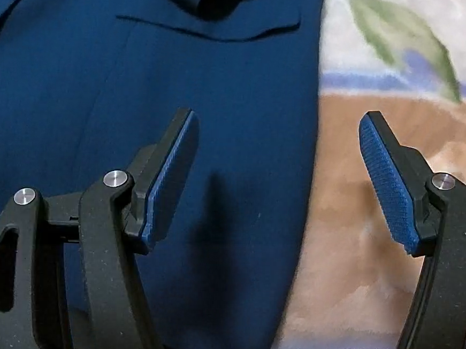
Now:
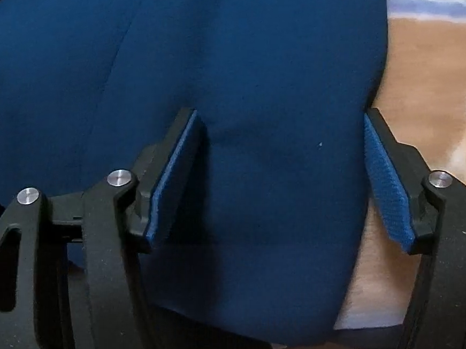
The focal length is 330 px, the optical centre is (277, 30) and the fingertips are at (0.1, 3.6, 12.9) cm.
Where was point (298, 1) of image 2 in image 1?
[238, 81]
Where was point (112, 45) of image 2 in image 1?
[81, 119]
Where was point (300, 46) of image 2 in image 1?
[237, 126]
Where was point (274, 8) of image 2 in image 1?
[217, 88]
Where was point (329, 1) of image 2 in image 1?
[265, 81]
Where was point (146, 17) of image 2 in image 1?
[109, 94]
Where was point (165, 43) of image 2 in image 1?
[125, 120]
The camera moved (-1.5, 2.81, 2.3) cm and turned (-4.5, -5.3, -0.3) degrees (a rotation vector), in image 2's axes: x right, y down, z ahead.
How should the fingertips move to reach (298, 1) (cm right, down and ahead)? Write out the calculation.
Match in image 1: (238, 81)
Lens distortion: small
Corrected for the turn = (238, 81) rotated by (4.5, 5.3, 0.3) degrees = (269, 54)
Shift in y = 54 - 1 = 53 px
Pixels from centre = 54 - 30 = 24 px
Depth = (focal length * move down - pixels from centre * move ahead) / shift = (330 * 2.81 - 24 * 2.3) / 53 = (927.3 - 55.2) / 53 = 872.1 / 53 = 16.5 cm
Right of the camera = (x - centre x) * depth / focal length = (298 - 277) * 16.5 / 330 = 1.1 cm
Down from the camera = (y - centre y) * depth / focal length = (1 - 30) * 16.5 / 330 = -1.4 cm
Offset = (right, down, depth) - fingertips = (1.1, -1.4, 16.5) - (0.1, 3.6, 12.9) = (1.0, -5.0, 3.6) cm
Between the fingers? no
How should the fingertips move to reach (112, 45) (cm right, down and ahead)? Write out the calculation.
Match in image 1: (81, 119)
Lens distortion: too large to triangulate
Depth by eye ~ 14.1 cm
Right of the camera ~ -7.8 cm
Down from the camera ~ 0.7 cm
Offset = (right, down, depth) - fingertips = (-7.8, 0.7, 14.1) - (0.1, 3.6, 12.9) = (-7.9, -2.9, 1.2) cm
Between the fingers? no
